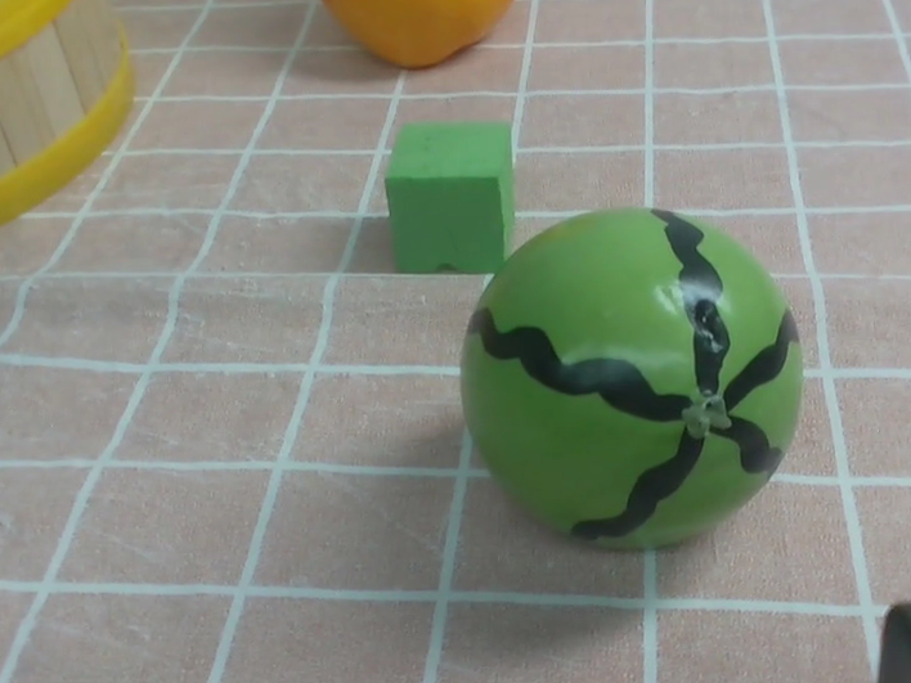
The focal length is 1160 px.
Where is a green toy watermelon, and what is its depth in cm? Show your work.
Pixel: (631, 345)
Edges: (511, 256), (751, 496)
Span in pixels = sqrt((751 - 511)^2 + (496 - 256)^2) = 339 px
Actual span: about 7.2 cm
Distance from the camera = focal length * actual span / span in pixels = 1160 * 7.2 / 339 = 24.6 cm
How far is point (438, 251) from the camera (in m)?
0.35
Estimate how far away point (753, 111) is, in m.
0.42
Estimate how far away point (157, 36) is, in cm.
49.3
